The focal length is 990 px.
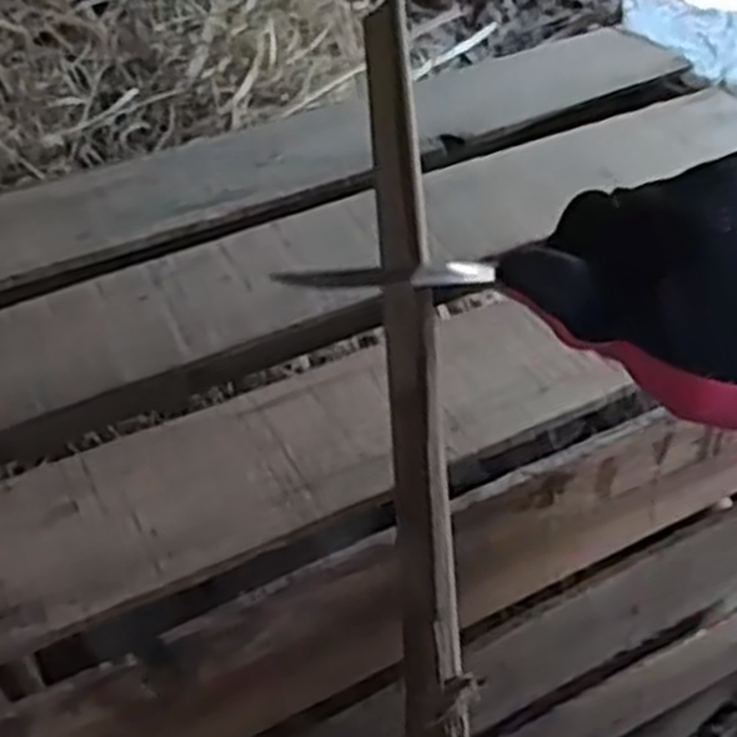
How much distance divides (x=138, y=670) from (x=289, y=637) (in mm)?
63

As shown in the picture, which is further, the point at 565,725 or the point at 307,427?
the point at 565,725

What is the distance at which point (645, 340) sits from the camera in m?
0.33

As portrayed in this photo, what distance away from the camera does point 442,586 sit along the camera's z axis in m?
0.29

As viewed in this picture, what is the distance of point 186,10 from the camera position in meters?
1.18

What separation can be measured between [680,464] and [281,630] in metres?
0.22

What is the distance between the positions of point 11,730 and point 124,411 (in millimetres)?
538

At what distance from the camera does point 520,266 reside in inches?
13.01

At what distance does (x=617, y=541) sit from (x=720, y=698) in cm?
33.3

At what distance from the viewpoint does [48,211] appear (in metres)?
0.60

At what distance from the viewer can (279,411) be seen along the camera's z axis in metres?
0.48

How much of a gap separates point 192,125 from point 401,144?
28.76 inches

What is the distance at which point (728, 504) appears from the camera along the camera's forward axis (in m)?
0.56

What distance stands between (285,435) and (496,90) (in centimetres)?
34.0

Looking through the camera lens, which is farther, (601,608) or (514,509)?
(601,608)

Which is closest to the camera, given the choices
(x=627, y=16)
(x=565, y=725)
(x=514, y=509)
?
(x=514, y=509)

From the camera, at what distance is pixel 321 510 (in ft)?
1.43

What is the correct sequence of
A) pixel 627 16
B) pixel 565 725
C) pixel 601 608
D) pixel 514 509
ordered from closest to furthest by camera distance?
1. pixel 514 509
2. pixel 601 608
3. pixel 565 725
4. pixel 627 16

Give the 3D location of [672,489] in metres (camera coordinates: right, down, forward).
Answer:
(0.160, 0.064, 0.510)

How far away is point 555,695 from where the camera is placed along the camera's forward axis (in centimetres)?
60.6

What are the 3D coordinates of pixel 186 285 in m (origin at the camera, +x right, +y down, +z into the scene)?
(-0.097, -0.045, 0.553)

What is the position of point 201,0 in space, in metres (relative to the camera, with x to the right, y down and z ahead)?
(-0.193, -0.434, 1.199)
